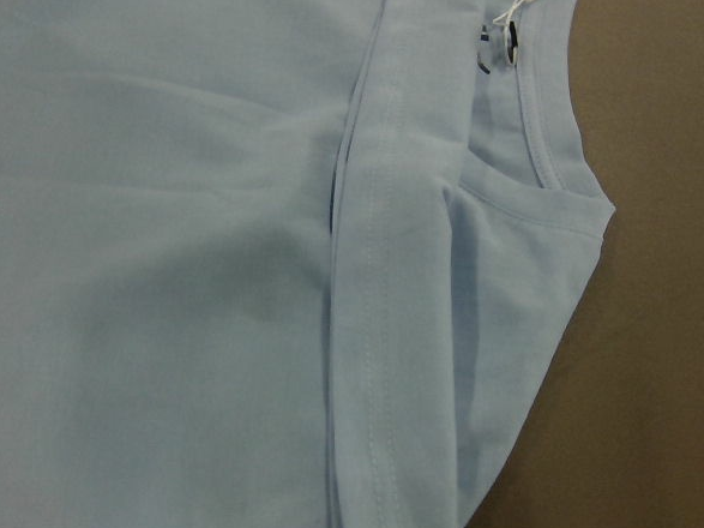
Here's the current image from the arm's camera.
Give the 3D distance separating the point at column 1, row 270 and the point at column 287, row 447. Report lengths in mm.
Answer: 131
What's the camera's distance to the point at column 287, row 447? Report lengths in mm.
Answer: 194
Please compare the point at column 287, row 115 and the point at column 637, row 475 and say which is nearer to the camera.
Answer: point at column 637, row 475
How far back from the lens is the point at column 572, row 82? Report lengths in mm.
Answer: 259
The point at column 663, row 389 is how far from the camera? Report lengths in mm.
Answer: 205
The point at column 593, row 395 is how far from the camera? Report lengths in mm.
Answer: 204
